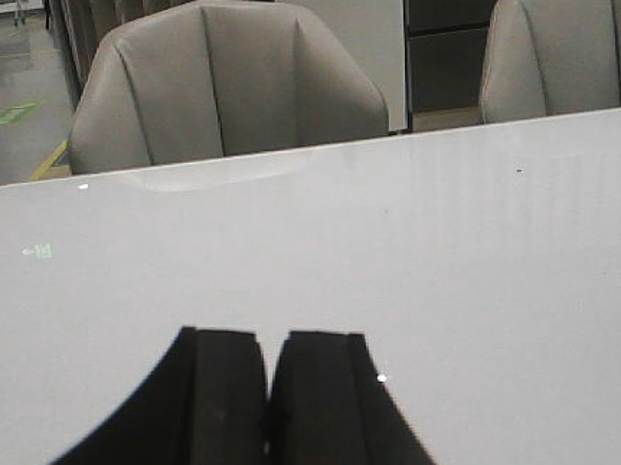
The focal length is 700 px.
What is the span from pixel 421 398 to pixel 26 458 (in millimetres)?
227

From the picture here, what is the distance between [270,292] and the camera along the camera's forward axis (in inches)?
21.58

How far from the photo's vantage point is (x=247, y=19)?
1.15 metres

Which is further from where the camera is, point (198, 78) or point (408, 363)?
point (198, 78)

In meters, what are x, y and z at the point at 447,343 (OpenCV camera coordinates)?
(0.088, 0.072, 0.464)

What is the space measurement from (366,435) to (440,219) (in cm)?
57.5

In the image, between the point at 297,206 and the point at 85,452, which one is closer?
the point at 85,452

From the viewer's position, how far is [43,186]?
2.824 feet

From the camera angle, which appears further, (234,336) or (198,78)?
(198,78)

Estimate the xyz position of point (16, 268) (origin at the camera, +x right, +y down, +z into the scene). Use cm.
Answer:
(-27.0, 3.3, 64.0)

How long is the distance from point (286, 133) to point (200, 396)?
1.07m

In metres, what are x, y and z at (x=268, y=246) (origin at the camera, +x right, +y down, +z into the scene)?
(-0.038, 0.013, 0.631)

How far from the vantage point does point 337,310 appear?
20.29 inches

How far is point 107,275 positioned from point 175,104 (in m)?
0.58

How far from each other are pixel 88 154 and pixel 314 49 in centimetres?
39.0

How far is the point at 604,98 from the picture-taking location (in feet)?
3.59

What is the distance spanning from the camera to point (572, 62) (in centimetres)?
107.7

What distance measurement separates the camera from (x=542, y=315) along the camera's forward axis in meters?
0.48

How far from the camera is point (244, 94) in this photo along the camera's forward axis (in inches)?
45.48

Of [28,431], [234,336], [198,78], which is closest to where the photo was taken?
[234,336]

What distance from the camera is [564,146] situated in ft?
2.64

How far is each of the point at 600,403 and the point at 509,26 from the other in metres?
0.78

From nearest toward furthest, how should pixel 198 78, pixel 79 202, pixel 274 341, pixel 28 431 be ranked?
pixel 28 431 < pixel 274 341 < pixel 79 202 < pixel 198 78
